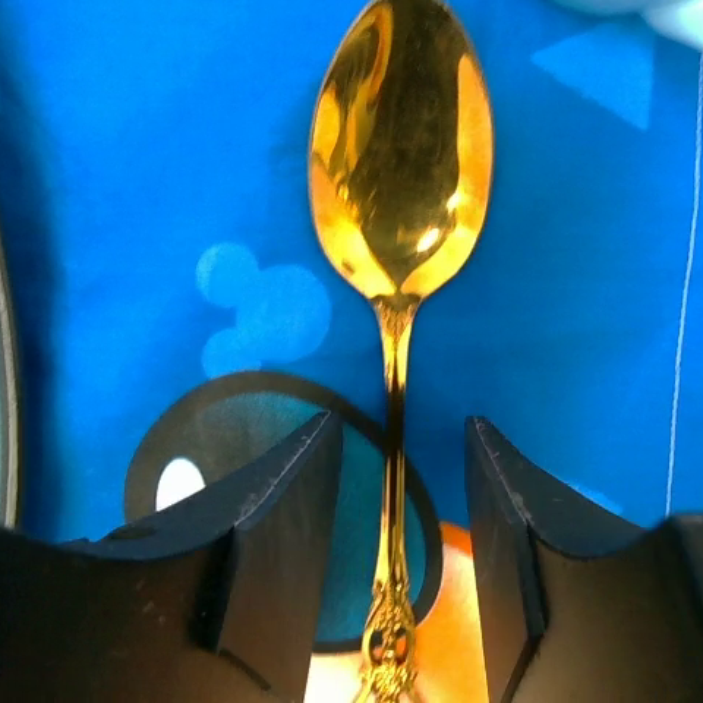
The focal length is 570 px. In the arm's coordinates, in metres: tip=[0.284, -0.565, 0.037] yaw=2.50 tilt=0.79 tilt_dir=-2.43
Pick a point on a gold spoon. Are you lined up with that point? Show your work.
Gold spoon: at (402, 163)
Where the gripper would land if lowered vertically: (401, 425)
Gap right in the picture ~ -0.002 m
Gap up in the picture ~ 0.062 m
Picture right, in the arm's axes = (cos(yaw), sin(yaw)) = (cos(2.50), sin(2.50)) = (-0.801, 0.598)
Picture up, in the arm's axes = (-sin(yaw), cos(yaw)) = (-0.598, -0.801)
Move = gap right * picture right + gap up * picture up = -0.002 * (-0.801, 0.598) + 0.062 * (-0.598, -0.801) = (-0.035, -0.051) m
New position = tip + move = (0.284, -0.565) + (-0.035, -0.051) = (0.249, -0.616) m
Length of the move = sqrt((-0.035)**2 + (-0.051)**2) = 0.062 m
Lined up (within 0.02 m)? 0.062 >= 0.02, so no
